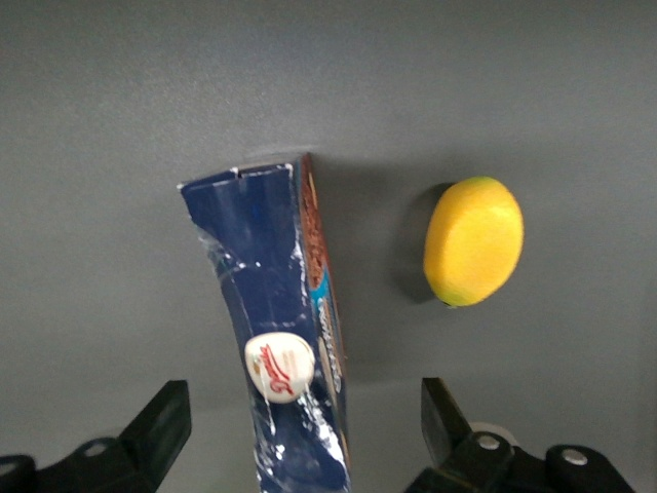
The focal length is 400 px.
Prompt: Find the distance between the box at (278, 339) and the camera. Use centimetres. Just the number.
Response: 14.0

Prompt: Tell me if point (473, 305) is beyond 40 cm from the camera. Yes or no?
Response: No.

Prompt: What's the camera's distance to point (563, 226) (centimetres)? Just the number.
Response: 27.6

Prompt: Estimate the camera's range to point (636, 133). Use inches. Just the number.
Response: 10.1

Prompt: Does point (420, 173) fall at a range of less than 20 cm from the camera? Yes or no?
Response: No.

